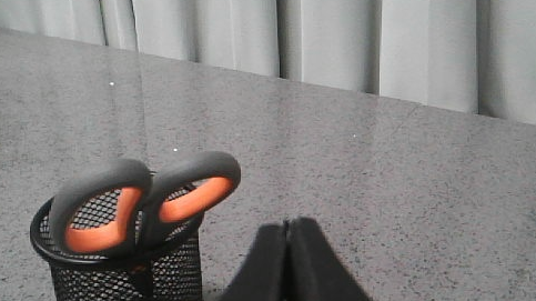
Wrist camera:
How long is the scissors at pixel (94, 211), measured along its longest visible side, in cm? No need to be exact.
8 cm

Camera-to-scissors at pixel (94, 211) range, in cm? No need to be exact.
33 cm

